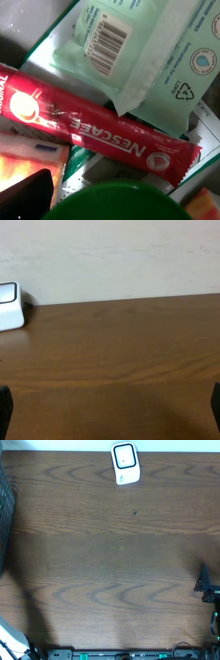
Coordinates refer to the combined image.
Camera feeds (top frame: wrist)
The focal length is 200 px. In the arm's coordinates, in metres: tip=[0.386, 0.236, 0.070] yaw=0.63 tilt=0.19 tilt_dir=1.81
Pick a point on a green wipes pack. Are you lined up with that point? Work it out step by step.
Green wipes pack: pixel (148, 55)
Going straight down, the gripper lands at: (132, 150)
Error right in the picture ≈ 0.007 m
Error up in the picture ≈ 0.057 m
Picture right, in the arm's axes = (cos(yaw), sin(yaw)) = (cos(0.63), sin(0.63)) = (0.808, 0.589)
Picture up, in the arm's axes = (-sin(yaw), cos(yaw)) = (-0.589, 0.808)
Move = error right × picture right + error up × picture up = 0.007 × (0.808, 0.589) + 0.057 × (-0.589, 0.808) = (-0.028, 0.050) m
Target = tip + move = (0.386, 0.236) + (-0.028, 0.050) = (0.358, 0.286) m
Length of the move = √((-0.028)² + 0.050²) = 0.057 m
Lined up (within 0.02 m)? 0.057 ≥ 0.02, so no
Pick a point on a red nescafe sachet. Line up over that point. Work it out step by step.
Red nescafe sachet: pixel (80, 124)
Going straight down, the gripper lands at: (132, 150)
Error right in the picture ≈ -0.031 m
Error up in the picture ≈ 0.017 m
Picture right, in the arm's axes = (cos(yaw), sin(yaw)) = (cos(0.63), sin(0.63)) = (0.808, 0.589)
Picture up, in the arm's axes = (-sin(yaw), cos(yaw)) = (-0.589, 0.808)
Move = error right × picture right + error up × picture up = -0.031 × (0.808, 0.589) + 0.017 × (-0.589, 0.808) = (-0.035, -0.005) m
Target = tip + move = (0.386, 0.236) + (-0.035, -0.005) = (0.351, 0.231) m
Length of the move = √((-0.035)² + (-0.005)²) = 0.035 m
Lined up before moving (within 0.02 m)? 0.035 ≥ 0.02, so no
